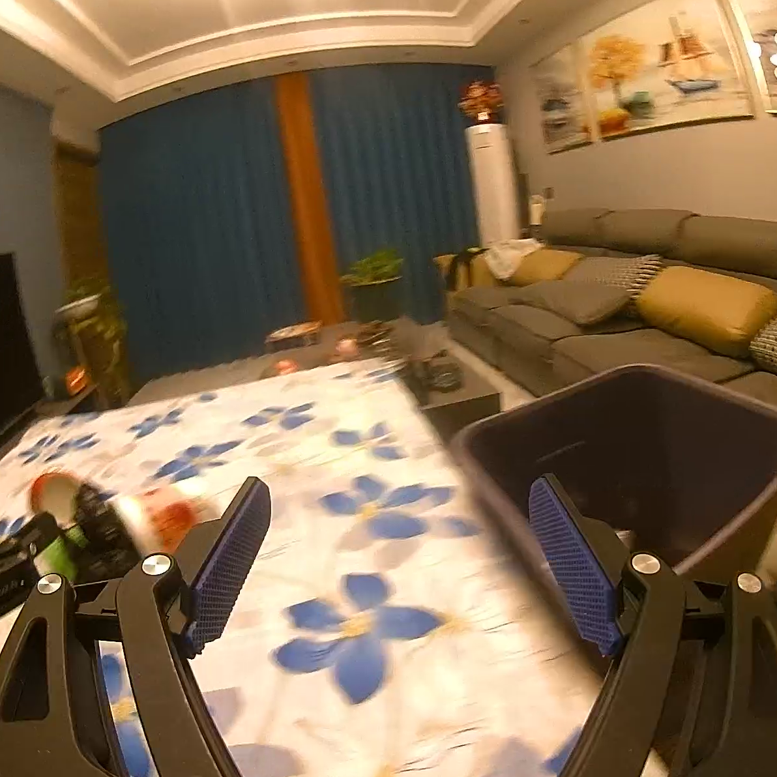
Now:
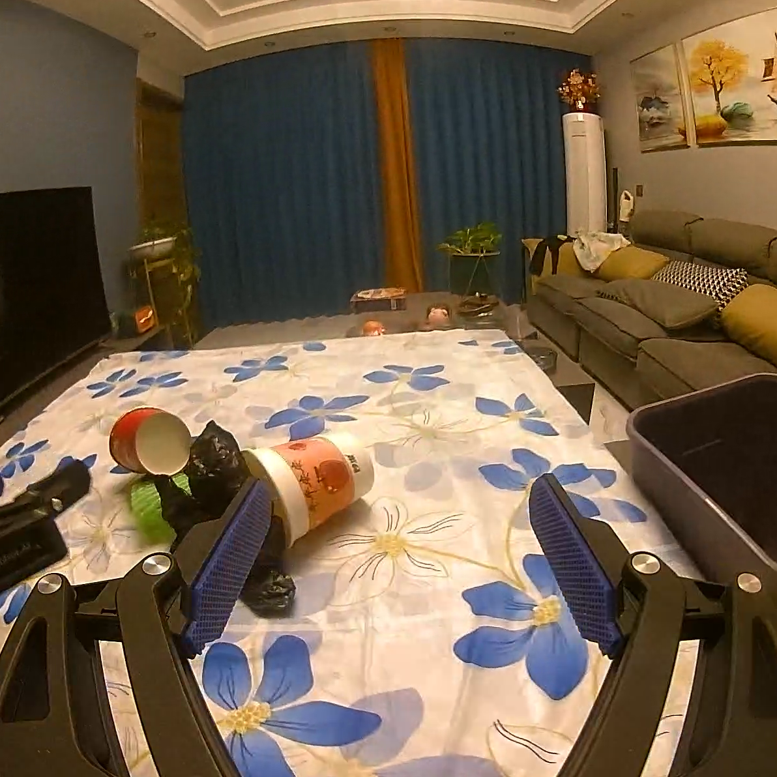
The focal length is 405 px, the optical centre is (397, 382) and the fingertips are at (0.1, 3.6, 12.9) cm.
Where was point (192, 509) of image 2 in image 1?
[82, 552]
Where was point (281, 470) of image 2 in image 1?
[136, 514]
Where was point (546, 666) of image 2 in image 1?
[348, 674]
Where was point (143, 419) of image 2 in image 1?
[43, 484]
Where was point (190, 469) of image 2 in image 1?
[73, 519]
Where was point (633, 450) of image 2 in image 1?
[471, 464]
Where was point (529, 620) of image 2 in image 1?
[338, 633]
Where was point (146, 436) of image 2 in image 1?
[48, 498]
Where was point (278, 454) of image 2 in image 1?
[136, 501]
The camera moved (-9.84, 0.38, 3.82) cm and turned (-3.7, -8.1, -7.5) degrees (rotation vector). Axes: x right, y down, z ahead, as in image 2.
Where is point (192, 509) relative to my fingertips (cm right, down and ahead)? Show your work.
Same point in image 1: (82, 552)
Lens distortion: too large to triangulate
Estimated depth ≈ 23.2 cm
Right of the camera ≈ -13.5 cm
Down from the camera ≈ 8.3 cm
Offset = (right, down, depth) - fingertips = (-13.5, 8.3, 23.2) - (0.1, 3.6, 12.9) = (-13.6, 4.7, 10.3) cm
Between the fingers? no
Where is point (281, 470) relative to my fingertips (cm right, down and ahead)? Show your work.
Same point in image 1: (136, 514)
Lens distortion: too large to triangulate
Estimated depth ≈ 23.7 cm
Right of the camera ≈ -7.1 cm
Down from the camera ≈ 5.4 cm
Offset = (right, down, depth) - fingertips = (-7.1, 5.4, 23.7) - (0.1, 3.6, 12.9) = (-7.2, 1.8, 10.8) cm
Between the fingers? no
